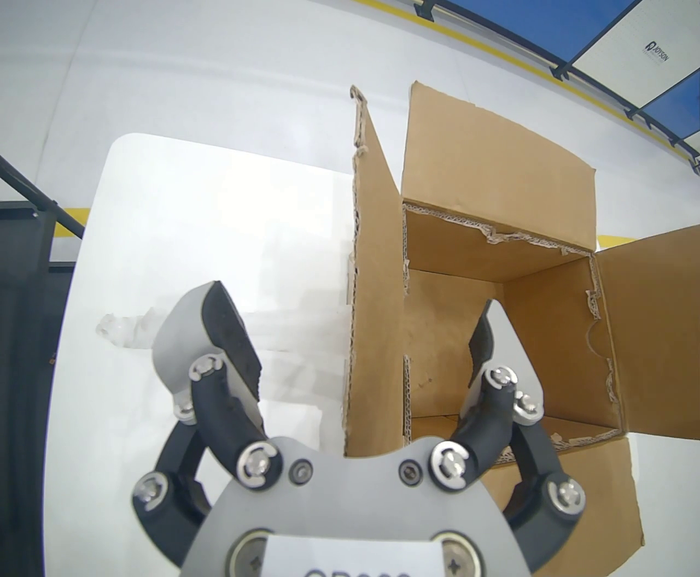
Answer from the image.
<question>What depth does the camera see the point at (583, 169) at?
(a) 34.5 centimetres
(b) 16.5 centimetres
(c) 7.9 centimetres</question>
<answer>(a)</answer>
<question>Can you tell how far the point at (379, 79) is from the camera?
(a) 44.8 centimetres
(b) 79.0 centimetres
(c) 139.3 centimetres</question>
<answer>(c)</answer>
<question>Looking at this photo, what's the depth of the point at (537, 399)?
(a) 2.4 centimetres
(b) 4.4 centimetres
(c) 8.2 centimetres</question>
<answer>(c)</answer>
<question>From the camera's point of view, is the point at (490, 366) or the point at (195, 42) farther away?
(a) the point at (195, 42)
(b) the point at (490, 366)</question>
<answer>(a)</answer>
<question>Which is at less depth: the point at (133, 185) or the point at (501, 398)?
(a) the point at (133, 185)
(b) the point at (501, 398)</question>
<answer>(b)</answer>
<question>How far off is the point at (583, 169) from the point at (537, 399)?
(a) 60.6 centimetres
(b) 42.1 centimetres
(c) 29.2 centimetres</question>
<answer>(b)</answer>
